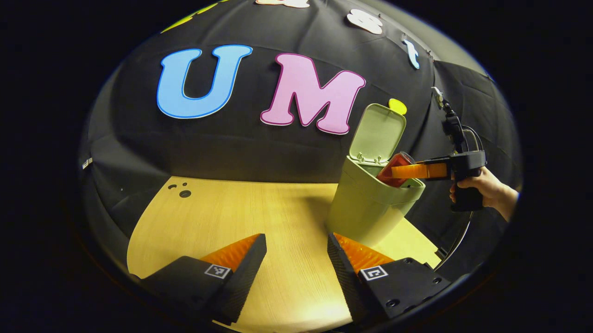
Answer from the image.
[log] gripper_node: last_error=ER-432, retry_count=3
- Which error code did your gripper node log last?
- ER-432
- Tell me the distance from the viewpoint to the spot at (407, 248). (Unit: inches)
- The camera sees the spot at (407, 248) at a depth of 14.2 in.
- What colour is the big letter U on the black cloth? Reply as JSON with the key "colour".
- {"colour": "blue"}
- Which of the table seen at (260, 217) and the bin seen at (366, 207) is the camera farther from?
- Ranking the table seen at (260, 217) and the bin seen at (366, 207) by depth, the farther comes out as the table.
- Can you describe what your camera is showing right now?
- A hand-held gripper with orange fingers is holding a reddish object at the opening of a pale green bin on a wooden table, in front of a black cloth with colourful letters on it.
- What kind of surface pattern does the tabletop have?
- Light wood grain
